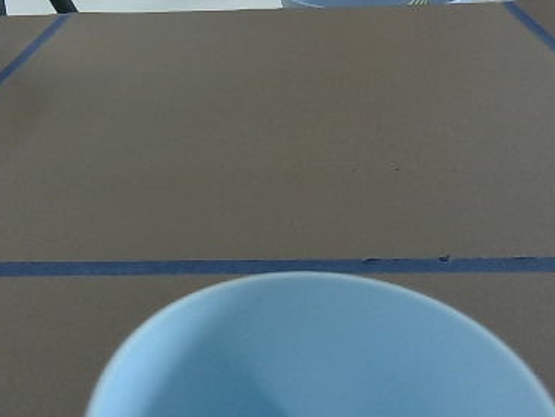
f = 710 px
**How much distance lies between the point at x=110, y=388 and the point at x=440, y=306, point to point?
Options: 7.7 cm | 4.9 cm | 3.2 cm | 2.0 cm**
7.7 cm

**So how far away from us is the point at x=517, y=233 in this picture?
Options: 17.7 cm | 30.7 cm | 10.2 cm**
30.7 cm

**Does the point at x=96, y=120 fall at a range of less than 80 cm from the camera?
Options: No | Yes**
Yes

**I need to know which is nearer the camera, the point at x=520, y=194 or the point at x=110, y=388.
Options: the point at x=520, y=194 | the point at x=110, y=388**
the point at x=110, y=388

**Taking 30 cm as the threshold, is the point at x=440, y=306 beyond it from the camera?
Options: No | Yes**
No

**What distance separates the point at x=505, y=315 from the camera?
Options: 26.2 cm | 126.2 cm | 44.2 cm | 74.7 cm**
26.2 cm

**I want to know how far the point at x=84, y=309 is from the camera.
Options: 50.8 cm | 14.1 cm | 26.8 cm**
26.8 cm

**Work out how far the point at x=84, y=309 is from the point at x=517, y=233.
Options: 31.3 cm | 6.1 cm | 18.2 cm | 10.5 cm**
18.2 cm

